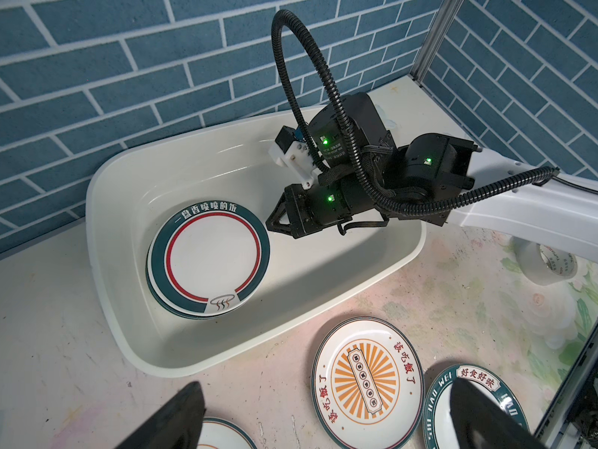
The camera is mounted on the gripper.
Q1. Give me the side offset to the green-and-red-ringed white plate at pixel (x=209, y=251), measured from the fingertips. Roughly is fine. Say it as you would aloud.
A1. Left nineteen centimetres.

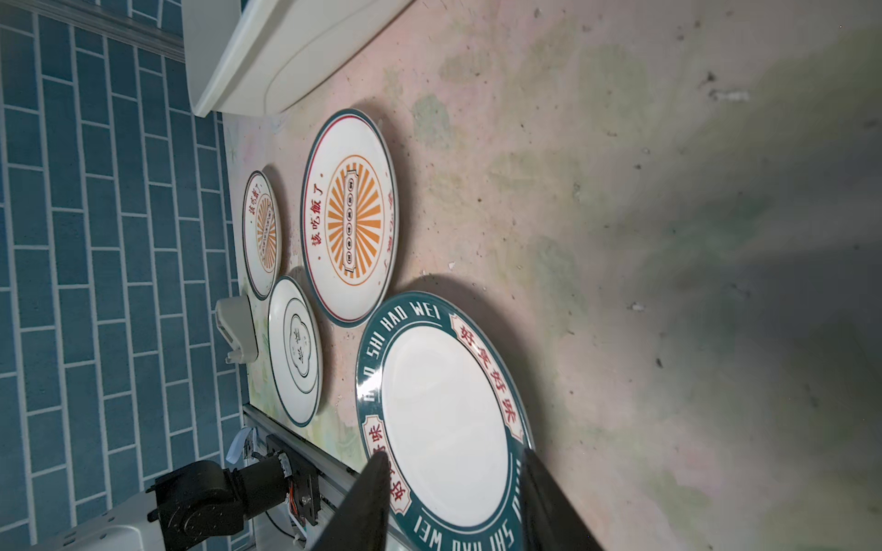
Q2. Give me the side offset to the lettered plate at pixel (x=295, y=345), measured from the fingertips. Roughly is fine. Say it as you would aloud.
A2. Left twenty centimetres.

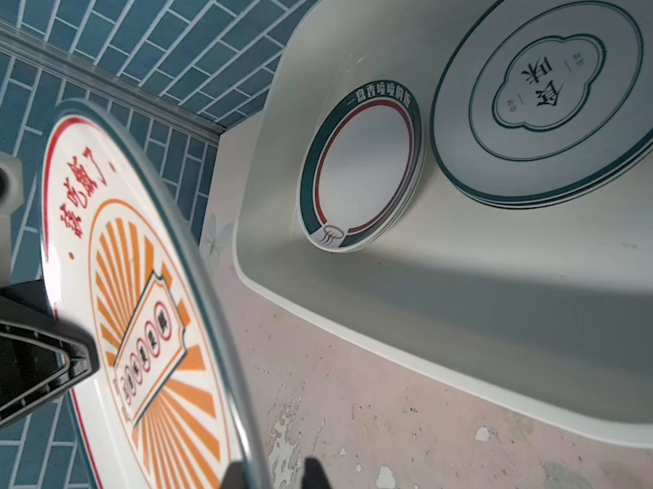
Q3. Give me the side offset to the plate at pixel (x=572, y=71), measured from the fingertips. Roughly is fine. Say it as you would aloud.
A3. Right twenty-three centimetres.

